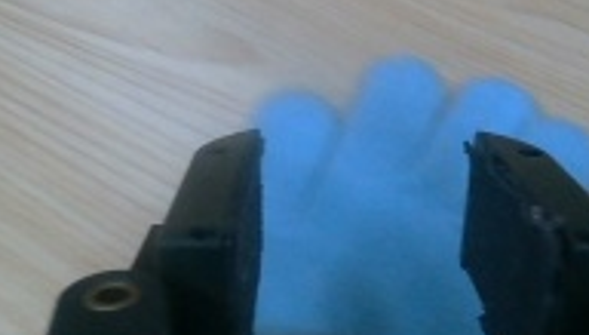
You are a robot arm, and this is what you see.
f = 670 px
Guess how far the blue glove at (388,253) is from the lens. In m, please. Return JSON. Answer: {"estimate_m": 0.139}
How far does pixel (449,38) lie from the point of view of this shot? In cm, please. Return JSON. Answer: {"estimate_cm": 17.4}
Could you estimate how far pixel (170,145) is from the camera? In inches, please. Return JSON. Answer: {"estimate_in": 6.4}
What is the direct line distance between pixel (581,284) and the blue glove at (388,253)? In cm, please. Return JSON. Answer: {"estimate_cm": 6.9}
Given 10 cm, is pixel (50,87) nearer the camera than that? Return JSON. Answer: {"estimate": false}
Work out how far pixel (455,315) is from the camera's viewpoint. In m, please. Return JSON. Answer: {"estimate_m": 0.132}
